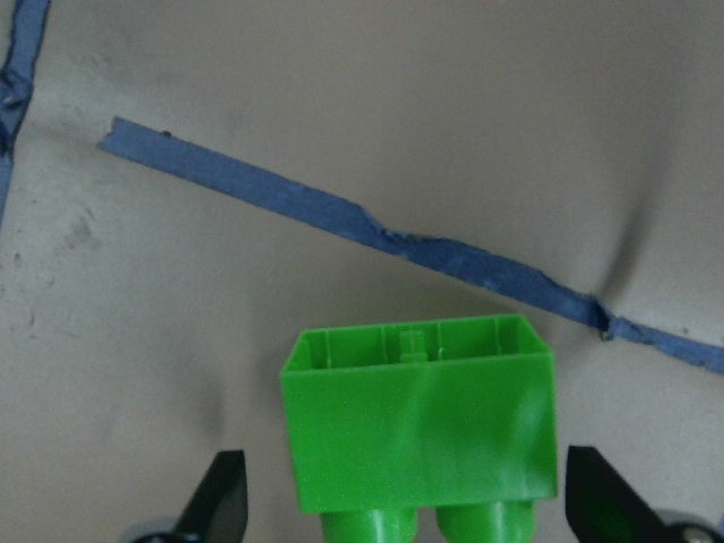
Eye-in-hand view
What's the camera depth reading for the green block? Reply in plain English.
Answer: It's 4.7 in away.
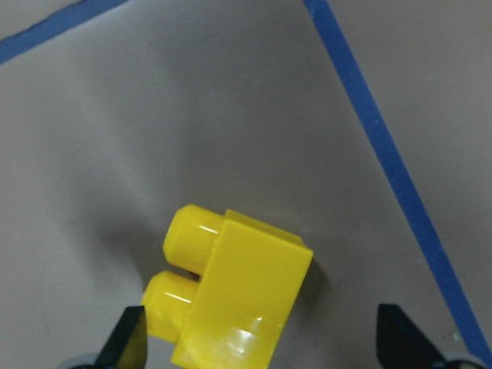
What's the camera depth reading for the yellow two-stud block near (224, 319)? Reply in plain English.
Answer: It's 5.5 in away.
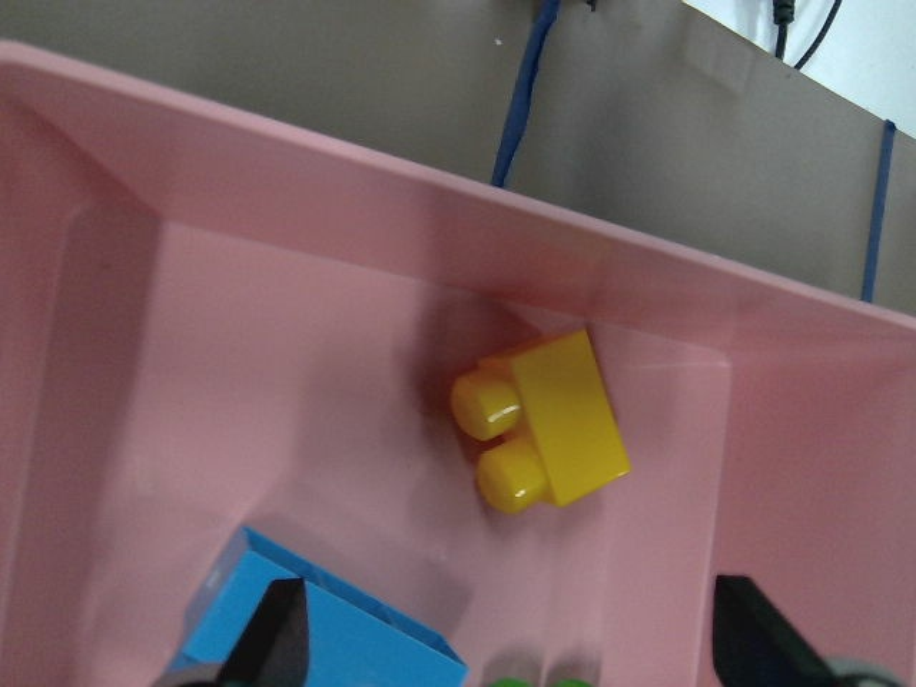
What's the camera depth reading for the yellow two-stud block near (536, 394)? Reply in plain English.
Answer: It's 10.7 in away.
